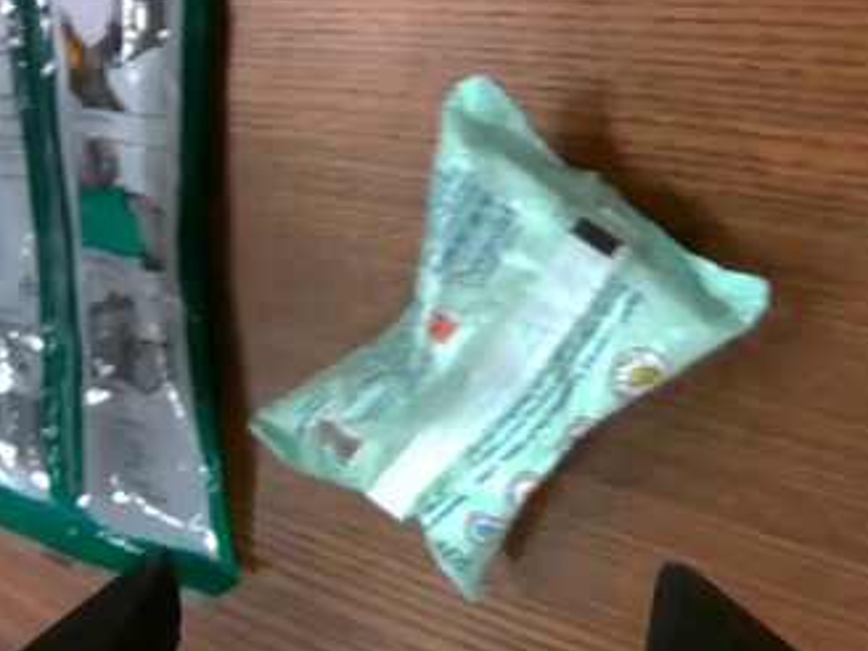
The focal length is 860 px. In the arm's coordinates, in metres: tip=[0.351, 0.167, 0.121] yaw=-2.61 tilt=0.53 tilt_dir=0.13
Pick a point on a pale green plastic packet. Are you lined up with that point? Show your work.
Pale green plastic packet: at (570, 308)
Spot straight below the gripper: (633, 365)
Offset right in the image: about -0.013 m
Offset up in the image: about 0.011 m
Image right, in the arm's axes = (cos(yaw), sin(yaw)) = (cos(-2.61), sin(-2.61)) = (-0.862, -0.507)
Image up, in the arm's axes = (-sin(yaw), cos(yaw)) = (0.507, -0.862)
Move = offset right * image right + offset up * image up = -0.013 * (-0.862, -0.507) + 0.011 * (0.507, -0.862) = (0.017, -0.003) m
Target = tip + move = (0.351, 0.167) + (0.017, -0.003) = (0.368, 0.164) m
Length of the move = sqrt(0.017^2 + (-0.003)^2) = 0.017 m
Lined up (within 0.02 m)? 0.017 < 0.02, so yes
